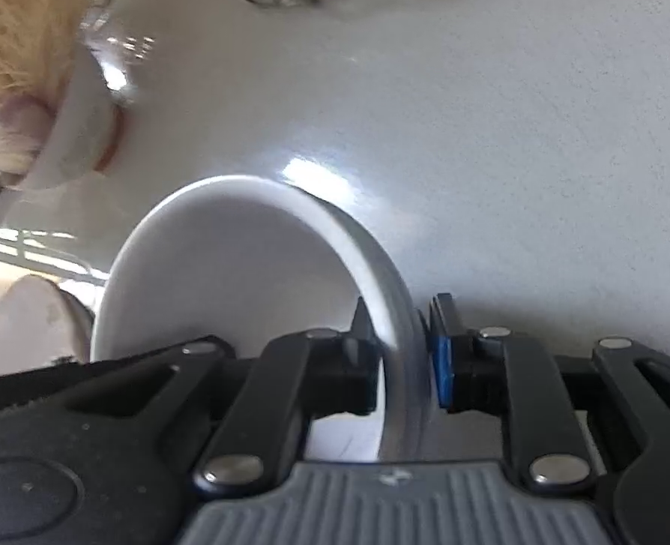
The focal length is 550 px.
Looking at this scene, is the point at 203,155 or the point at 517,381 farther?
the point at 203,155

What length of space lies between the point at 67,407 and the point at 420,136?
184 mm

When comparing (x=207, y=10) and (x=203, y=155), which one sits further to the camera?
(x=207, y=10)

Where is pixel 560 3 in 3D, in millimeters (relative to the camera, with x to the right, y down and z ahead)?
(90, -107, 192)

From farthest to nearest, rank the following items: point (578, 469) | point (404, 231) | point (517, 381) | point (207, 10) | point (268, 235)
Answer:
point (207, 10) → point (404, 231) → point (268, 235) → point (517, 381) → point (578, 469)

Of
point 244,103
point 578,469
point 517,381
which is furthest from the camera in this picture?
point 244,103

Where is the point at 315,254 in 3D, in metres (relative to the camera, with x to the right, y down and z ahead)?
(-0.006, -0.005, 0.169)

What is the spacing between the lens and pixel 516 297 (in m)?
0.19

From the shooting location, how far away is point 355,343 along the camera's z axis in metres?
0.11

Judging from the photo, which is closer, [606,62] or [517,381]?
[517,381]

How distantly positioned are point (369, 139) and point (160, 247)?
0.374 feet

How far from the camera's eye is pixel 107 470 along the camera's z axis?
0.06m

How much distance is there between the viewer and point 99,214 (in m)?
0.37

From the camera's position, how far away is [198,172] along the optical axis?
1.010ft

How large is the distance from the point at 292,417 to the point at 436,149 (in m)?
0.17

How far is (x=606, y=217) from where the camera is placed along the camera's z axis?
0.17 m

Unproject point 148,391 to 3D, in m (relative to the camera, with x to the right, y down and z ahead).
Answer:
(-0.030, 0.020, 0.086)

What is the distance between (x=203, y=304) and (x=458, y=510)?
0.14 meters

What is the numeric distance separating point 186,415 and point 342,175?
0.18 meters

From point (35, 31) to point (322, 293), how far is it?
0.27 metres

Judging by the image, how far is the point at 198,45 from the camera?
33.4 cm

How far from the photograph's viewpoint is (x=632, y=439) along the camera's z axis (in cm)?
6.6

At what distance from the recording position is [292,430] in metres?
0.07
